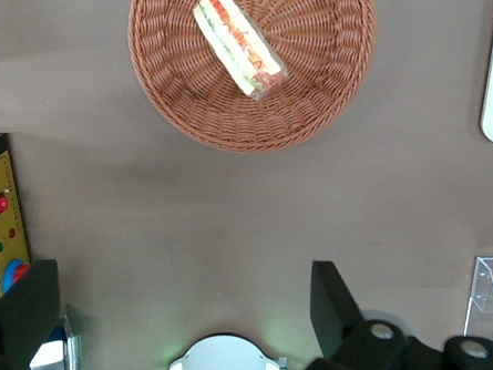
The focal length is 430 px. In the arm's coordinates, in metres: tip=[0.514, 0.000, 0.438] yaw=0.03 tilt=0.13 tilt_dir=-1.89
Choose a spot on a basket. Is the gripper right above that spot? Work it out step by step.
Basket: at (162, 70)
Where the gripper would land: (222, 78)
Offset right in the image ~ -0.078 m
Offset up in the image ~ 0.014 m
Image right, in the arm's axes = (cos(yaw), sin(yaw)) = (cos(0.03), sin(0.03)) = (1.000, 0.030)
Image up, in the arm's axes = (-sin(yaw), cos(yaw)) = (-0.030, 1.000)
Move = offset right * image right + offset up * image up = -0.078 * (1.000, 0.030) + 0.014 * (-0.030, 1.000) = (-0.078, 0.012) m
New position = tip + move = (0.514, 0.000) + (-0.078, 0.012) = (0.436, 0.012) m
Length of the move = sqrt((-0.078)**2 + 0.012**2) = 0.079 m
Lined up (within 0.02 m)? 0.079 >= 0.02, so no
